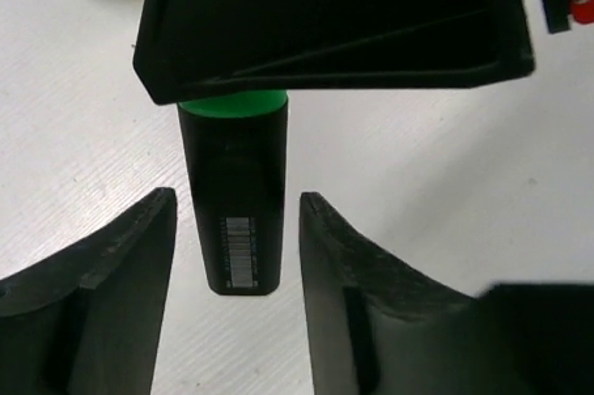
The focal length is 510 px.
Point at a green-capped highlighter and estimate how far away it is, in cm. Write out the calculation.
Location: (237, 132)
Opposite edges: (191, 192), (284, 192)
Apparent size = 284 - 191 = 93 px
Real size: about 2.5 cm
Distance from the camera = focal length * real size / apparent size = 510 * 2.5 / 93 = 13.7 cm
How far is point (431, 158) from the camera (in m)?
0.303
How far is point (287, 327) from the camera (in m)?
0.295
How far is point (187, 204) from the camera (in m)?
0.318
